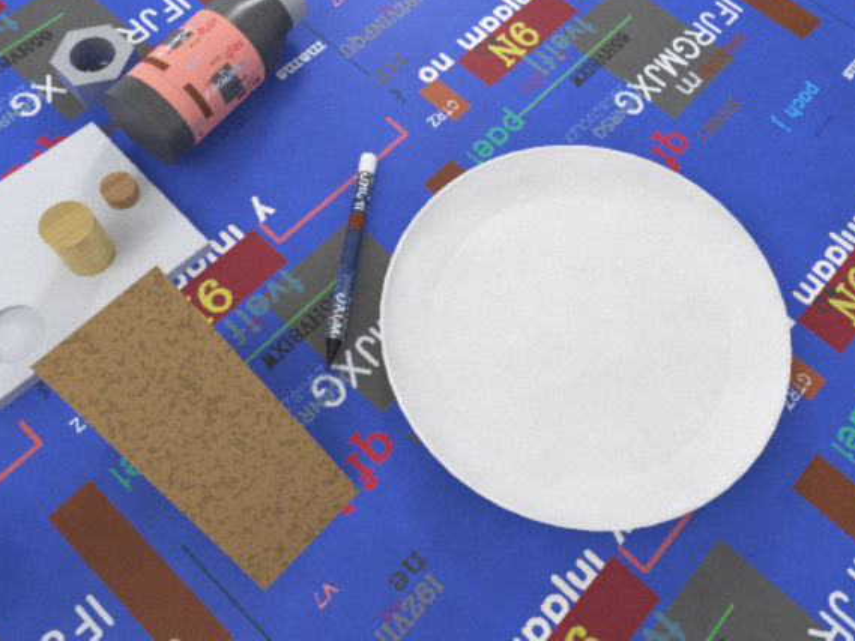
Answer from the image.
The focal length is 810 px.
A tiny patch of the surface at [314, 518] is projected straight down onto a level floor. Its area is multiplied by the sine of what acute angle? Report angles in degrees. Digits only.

50

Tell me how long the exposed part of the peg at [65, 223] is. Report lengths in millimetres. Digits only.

32

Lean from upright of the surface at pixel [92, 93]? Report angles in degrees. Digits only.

0

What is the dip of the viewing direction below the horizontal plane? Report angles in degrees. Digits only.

68

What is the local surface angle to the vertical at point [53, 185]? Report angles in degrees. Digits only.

90

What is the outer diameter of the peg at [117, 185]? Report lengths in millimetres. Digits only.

17

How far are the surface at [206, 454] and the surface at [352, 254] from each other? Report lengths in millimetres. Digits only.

126

